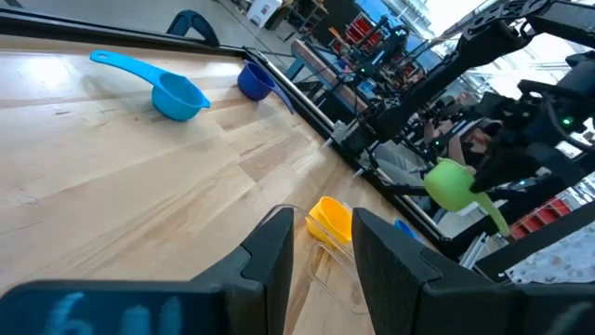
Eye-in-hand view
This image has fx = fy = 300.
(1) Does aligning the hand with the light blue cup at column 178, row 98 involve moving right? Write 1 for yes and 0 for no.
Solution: 0
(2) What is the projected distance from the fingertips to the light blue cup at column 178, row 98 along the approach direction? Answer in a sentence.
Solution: Along where the gripper points, the separation between its tips and the light blue cup at column 178, row 98 is 27.7 centimeters.
